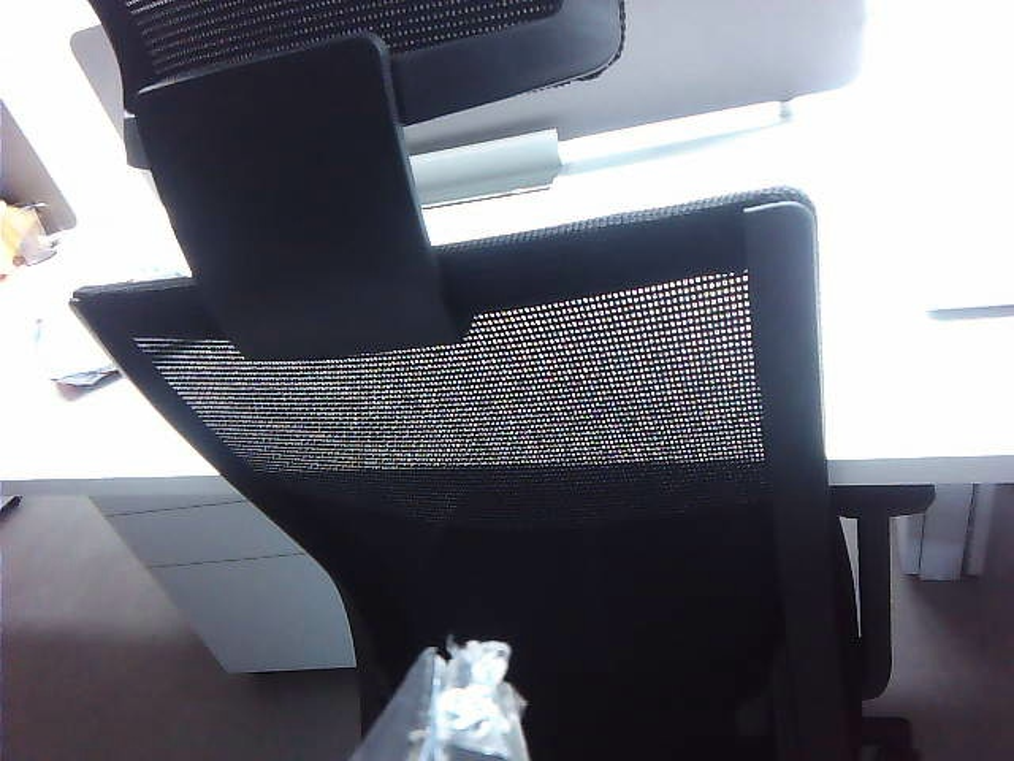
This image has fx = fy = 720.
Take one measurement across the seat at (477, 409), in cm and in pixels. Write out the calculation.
Real size ≈ 69.9 cm
Edges: (75, 299), (885, 521)
Size in pixels = sqrt((885 - 75)^2 + (521 - 299)^2) = 840 px
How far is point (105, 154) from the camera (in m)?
1.443
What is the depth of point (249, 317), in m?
0.371
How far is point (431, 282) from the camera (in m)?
0.337
